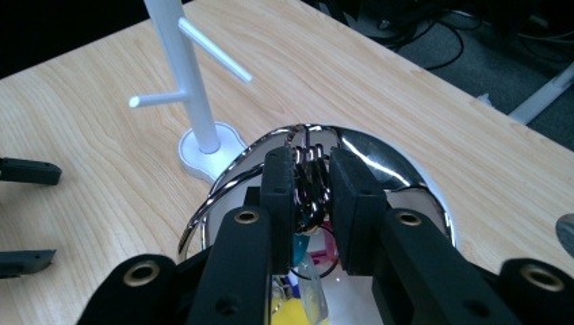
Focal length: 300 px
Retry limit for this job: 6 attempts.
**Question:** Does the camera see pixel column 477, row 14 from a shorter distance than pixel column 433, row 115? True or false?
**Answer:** False.

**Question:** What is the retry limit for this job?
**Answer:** 6 attempts

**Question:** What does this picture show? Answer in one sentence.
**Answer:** A black gripper is over a shiny metal bowl with some colourful items in it, next to a white stand with pegs on a wooden table.

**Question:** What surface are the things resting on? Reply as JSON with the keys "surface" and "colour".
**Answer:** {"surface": "wood-grain tabletop", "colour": "light brown"}

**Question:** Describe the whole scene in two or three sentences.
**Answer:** The view looks down past black gripper fingers at a shiny metal bowl, with a shiny looped metal object at the fingertips and a few colourful things below. A white stand with short pegs is beside the bowl on a light wooden table. Beyond the table edge there is a dark floor with some cables.

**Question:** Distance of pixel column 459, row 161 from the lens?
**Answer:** 28.0 centimeters.

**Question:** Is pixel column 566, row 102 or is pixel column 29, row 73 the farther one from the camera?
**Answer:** Pixel column 566, row 102.

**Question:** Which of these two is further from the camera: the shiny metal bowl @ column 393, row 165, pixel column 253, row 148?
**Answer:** Pixel column 253, row 148.

